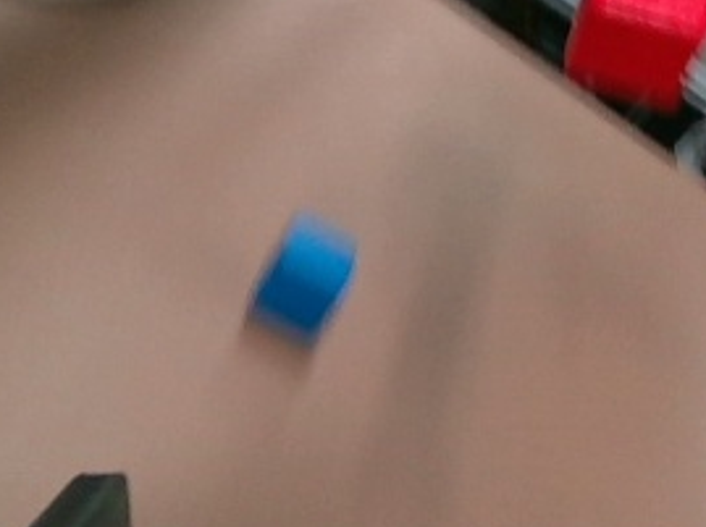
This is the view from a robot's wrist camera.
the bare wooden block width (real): Not in this picture
the blue cube z distance from camera: 0.66 meters
